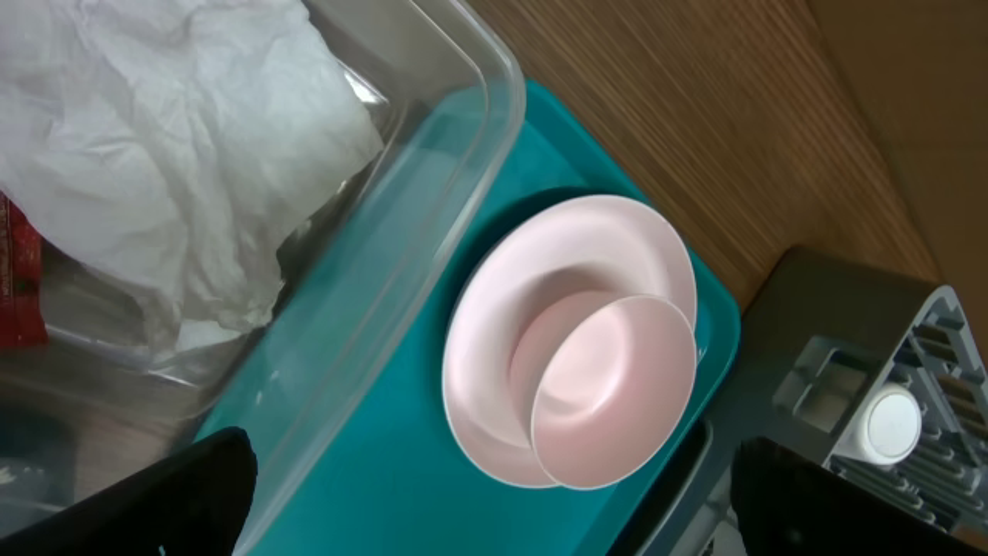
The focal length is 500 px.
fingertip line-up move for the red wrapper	Left: 153 millimetres, then up: 1 millimetre.
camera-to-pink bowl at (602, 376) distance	340 millimetres.
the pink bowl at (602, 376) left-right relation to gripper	Right.
